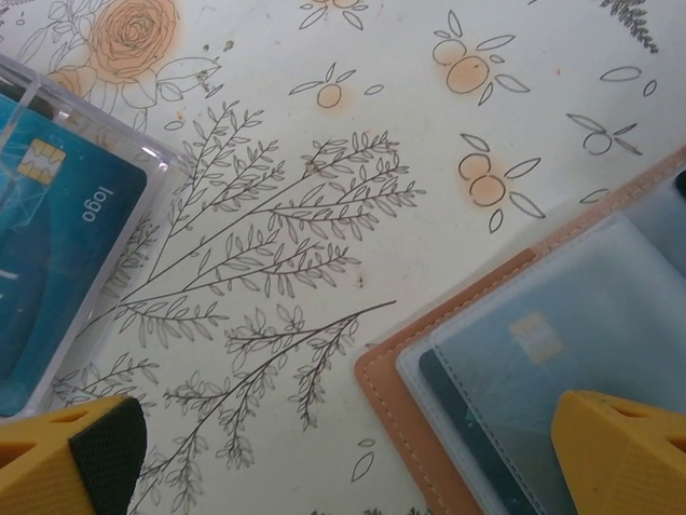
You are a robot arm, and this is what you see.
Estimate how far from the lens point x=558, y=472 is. 9.5 cm.
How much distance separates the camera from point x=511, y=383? 10.1 cm.
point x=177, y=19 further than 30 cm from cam Nope.
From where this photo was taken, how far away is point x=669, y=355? 9.5 cm.
